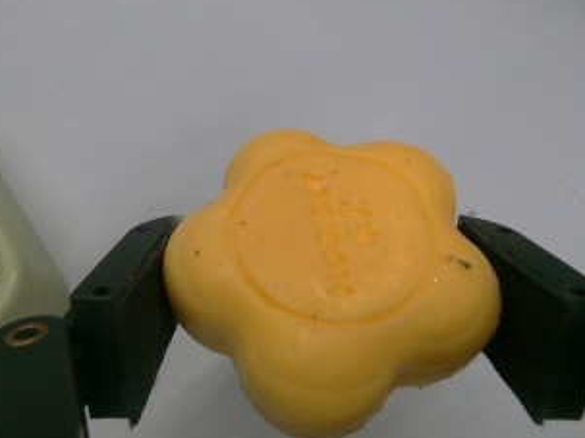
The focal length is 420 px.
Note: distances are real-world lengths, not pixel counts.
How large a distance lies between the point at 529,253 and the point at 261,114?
0.157 meters

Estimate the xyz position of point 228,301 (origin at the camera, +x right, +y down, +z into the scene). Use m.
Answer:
(-0.011, 0.014, 0.069)

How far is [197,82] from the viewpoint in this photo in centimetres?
22.3

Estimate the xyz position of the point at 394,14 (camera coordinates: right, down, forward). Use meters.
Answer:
(0.060, -0.121, 0.250)

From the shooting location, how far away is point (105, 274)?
0.072 meters

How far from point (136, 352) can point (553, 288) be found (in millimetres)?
70

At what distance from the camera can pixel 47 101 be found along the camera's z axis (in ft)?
0.709

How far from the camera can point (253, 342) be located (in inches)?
2.57

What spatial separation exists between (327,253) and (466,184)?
0.479 ft

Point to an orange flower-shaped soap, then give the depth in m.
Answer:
(331, 278), 0.068 m

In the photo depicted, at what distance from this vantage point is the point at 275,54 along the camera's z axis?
23.3 cm

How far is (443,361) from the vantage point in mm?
71

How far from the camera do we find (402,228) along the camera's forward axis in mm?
74

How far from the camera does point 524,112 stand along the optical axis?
216 mm

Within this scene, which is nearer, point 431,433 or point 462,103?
point 431,433

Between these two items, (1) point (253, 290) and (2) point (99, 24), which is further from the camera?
(2) point (99, 24)

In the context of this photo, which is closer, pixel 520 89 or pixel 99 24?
pixel 520 89

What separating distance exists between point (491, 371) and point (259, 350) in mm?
127
